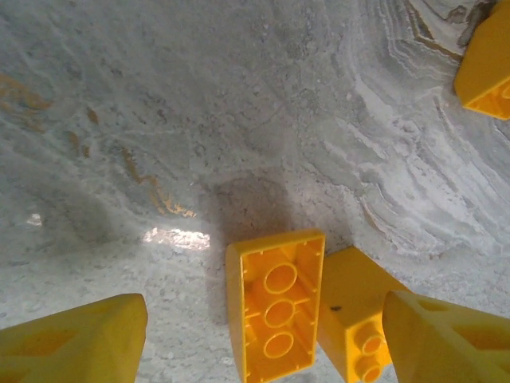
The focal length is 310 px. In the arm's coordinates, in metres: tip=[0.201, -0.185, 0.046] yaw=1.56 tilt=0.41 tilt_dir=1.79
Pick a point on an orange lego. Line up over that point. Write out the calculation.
Orange lego: at (273, 271)
Going straight down, the gripper lands at: (243, 276)
Error right in the picture ≈ 0.011 m
Error up in the picture ≈ 0.000 m
Picture right, in the arm's axes = (cos(yaw), sin(yaw)) = (cos(1.56), sin(1.56)) = (0.011, 1.000)
Picture up, in the arm's axes = (-sin(yaw), cos(yaw)) = (-1.000, 0.011)
Move = error right × picture right + error up × picture up = 0.011 × (0.011, 1.000) + 0.000 × (-1.000, 0.011) = (0.000, 0.011) m
New position = tip + move = (0.201, -0.185) + (0.000, 0.011) = (0.201, -0.174) m
Distance to move = √(0.000² + 0.011²) = 0.011 m
Lined up before moving (within 0.02 m)? 0.011 < 0.02, so yes
